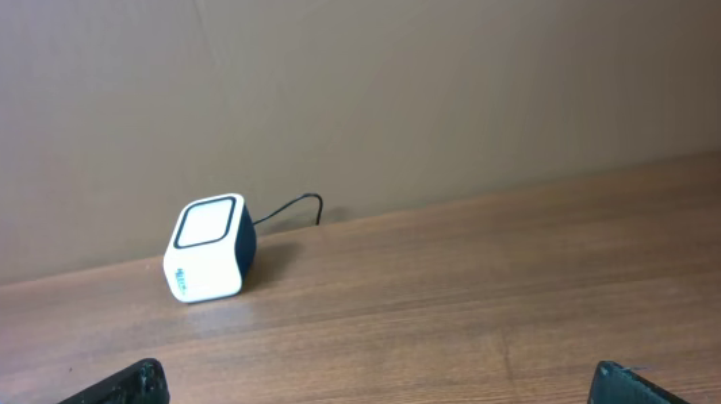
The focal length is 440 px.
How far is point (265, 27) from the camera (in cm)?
55.4
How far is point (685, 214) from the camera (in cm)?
46.6
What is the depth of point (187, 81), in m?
0.587
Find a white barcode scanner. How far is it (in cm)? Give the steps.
Pixel: (213, 243)
Opposite edges: (164, 256), (254, 240)
Span in pixels = sqrt((254 - 164)**2 + (256 - 240)**2) = 91 px
True span ~ 10.8 cm
Depth = focal length * true span / span in pixels = 440 * 10.8 / 91 = 52.2 cm
